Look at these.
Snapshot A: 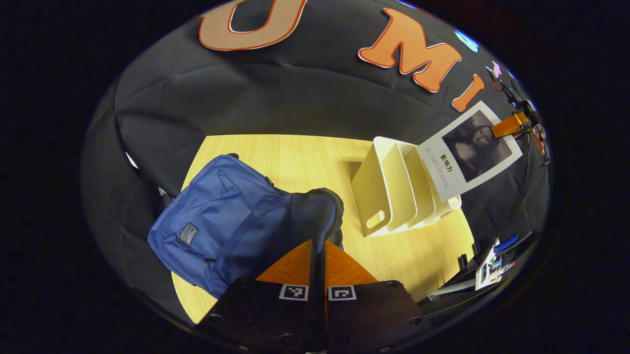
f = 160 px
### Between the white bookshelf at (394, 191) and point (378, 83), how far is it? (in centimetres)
39 centimeters

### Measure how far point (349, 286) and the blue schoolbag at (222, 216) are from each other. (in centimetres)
28 centimeters

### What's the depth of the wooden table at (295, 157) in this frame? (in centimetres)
55 centimeters

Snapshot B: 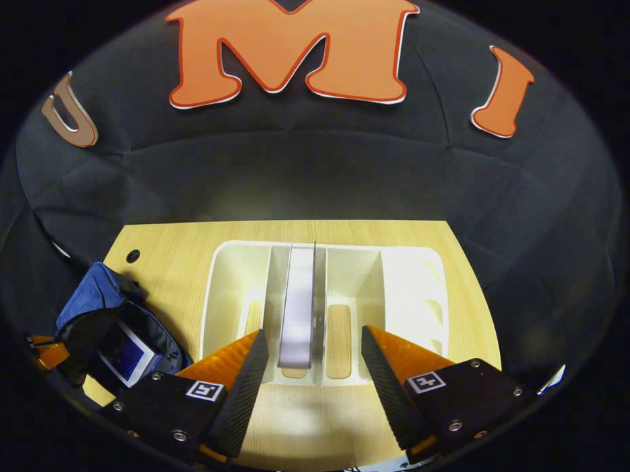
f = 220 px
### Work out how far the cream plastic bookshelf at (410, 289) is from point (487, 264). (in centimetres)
75 centimeters

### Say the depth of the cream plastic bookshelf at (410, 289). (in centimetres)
28 centimeters

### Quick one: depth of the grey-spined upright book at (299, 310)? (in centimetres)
20 centimeters

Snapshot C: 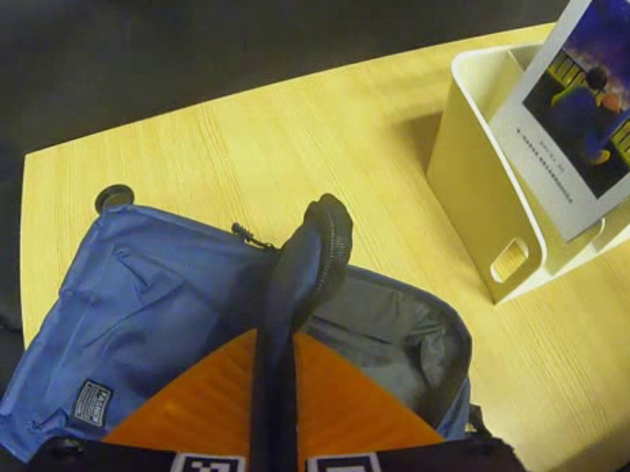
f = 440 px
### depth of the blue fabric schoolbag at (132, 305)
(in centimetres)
37 centimeters

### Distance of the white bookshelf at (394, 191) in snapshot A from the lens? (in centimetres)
41 centimeters

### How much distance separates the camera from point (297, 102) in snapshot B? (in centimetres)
27 centimeters

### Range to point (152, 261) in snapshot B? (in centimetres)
48 centimeters

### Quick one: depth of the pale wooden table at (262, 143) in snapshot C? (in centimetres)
59 centimeters

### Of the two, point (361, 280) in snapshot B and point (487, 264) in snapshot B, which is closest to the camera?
Point (361, 280) in snapshot B

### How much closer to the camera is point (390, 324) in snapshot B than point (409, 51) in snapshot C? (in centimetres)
40 centimeters

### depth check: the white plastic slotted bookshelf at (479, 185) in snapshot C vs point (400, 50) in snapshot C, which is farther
Point (400, 50) in snapshot C

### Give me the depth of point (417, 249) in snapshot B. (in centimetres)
31 centimeters

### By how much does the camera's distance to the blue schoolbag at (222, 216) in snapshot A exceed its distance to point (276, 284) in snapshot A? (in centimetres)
20 centimeters

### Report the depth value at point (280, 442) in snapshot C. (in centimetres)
9 centimeters

